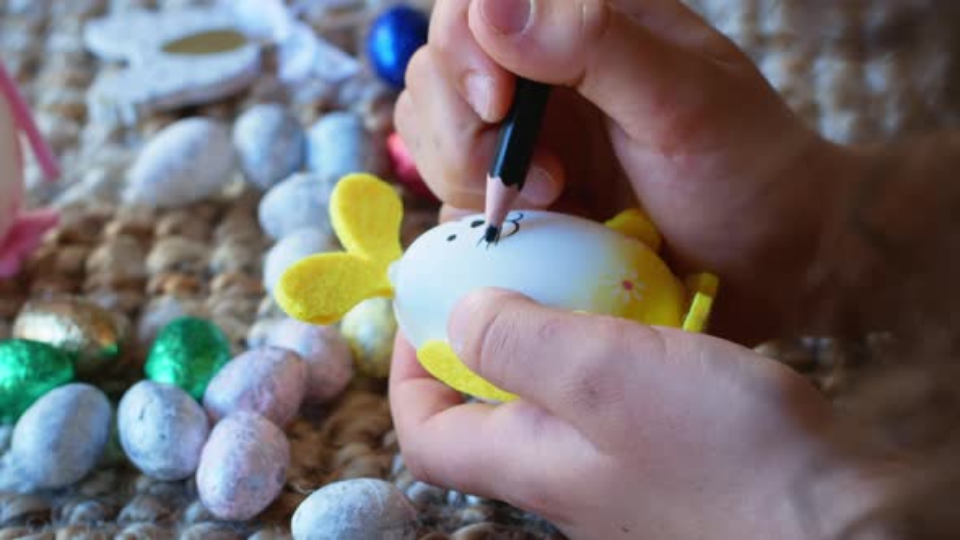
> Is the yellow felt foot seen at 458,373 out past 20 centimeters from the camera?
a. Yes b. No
a.
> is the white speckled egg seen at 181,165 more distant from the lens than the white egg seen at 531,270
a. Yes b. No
a.
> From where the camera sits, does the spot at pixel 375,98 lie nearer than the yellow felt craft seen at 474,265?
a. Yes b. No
b.
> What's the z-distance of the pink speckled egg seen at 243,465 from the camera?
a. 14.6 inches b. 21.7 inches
a.
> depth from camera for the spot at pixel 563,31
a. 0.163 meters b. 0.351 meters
b.
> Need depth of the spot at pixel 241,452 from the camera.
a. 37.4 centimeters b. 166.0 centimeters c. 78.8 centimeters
a.
